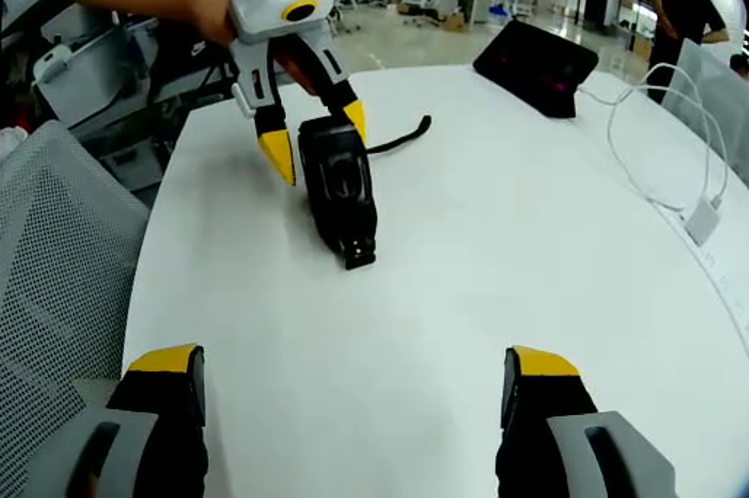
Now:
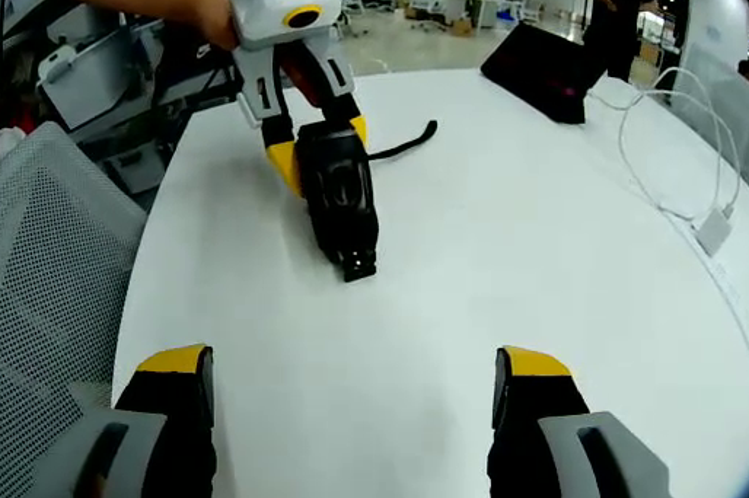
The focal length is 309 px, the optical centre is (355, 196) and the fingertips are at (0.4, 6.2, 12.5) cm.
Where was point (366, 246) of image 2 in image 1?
[366, 235]
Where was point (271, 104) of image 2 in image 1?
[265, 94]
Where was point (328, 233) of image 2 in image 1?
[328, 222]
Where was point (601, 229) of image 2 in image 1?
[592, 220]
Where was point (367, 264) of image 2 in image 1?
[367, 252]
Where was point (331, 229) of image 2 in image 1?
[331, 218]
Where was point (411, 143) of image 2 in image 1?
[406, 137]
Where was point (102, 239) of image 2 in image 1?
[105, 235]
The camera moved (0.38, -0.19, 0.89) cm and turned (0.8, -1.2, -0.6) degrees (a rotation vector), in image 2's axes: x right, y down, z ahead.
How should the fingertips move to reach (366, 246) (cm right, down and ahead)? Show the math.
Same point in image 1: (366, 235)
Lens distortion: small
With the camera's turn undone = (366, 235) rotated by (-0.8, 1.2, 0.6) degrees = (372, 240)
Parallax in x = 372 − 366 = 6 px, too small to triangulate
Depth ≈ 21.6 cm
Right of the camera = (x − centre x) × depth ÷ focal length = (366 − 355) × 21.6 ÷ 309 = 0.8 cm
Down from the camera = (y − centre y) × depth ÷ focal length = (246 − 196) × 21.6 ÷ 309 = 3.5 cm
Offset = (right, down, depth) − fingertips = (0.8, 3.5, 21.6) − (0.4, 6.2, 12.5) = (0.4, -2.7, 9.1) cm
Between the fingers? no
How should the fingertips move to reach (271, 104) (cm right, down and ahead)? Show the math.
Same point in image 1: (265, 94)
Lens distortion: small
With the camera's turn undone = (265, 94) rotated by (-0.8, 1.2, 0.6) degrees = (273, 98)
Parallax in y = 98 − 104 = -6 px, too small to triangulate
Depth ≈ 23.0 cm
Right of the camera ≈ -6.6 cm
Down from the camera ≈ -7.3 cm
Offset = (right, down, depth) − fingertips = (-6.6, -7.3, 23.0) − (0.4, 6.2, 12.5) = (-7.0, -13.5, 10.5) cm
Between the fingers? no
